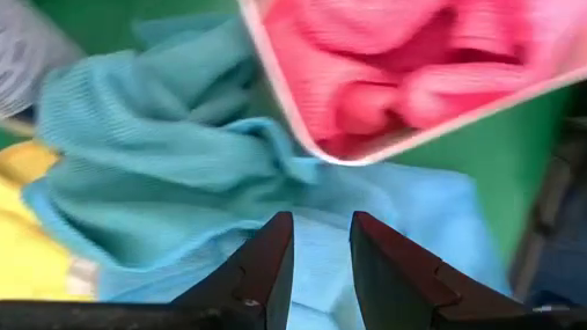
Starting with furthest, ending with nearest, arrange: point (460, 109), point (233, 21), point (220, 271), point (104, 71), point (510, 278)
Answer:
1. point (510, 278)
2. point (233, 21)
3. point (460, 109)
4. point (104, 71)
5. point (220, 271)

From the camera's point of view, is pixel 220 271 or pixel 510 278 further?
pixel 510 278

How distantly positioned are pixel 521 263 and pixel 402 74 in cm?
17.4

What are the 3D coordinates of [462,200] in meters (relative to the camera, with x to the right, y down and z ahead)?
(0.114, 0.024, 0.258)

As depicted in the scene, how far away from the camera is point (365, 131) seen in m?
0.194

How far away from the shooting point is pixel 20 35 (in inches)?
5.49

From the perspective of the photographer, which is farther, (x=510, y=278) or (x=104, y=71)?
(x=510, y=278)

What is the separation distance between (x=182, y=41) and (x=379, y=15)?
0.370 feet

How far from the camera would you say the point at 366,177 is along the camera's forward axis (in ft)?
0.831

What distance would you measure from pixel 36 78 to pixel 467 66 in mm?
192

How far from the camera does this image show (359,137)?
19.6 cm

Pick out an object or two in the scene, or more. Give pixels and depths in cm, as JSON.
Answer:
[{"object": "bright blue towel", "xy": [193, 184], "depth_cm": 19.3}]

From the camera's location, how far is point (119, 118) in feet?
0.516

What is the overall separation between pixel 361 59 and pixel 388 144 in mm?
45

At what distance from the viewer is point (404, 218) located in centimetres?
25.1

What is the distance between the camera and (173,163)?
7.01 inches

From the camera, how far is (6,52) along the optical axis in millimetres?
135

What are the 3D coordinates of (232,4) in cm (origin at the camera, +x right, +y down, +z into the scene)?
(-4.2, -11.1, 25.5)
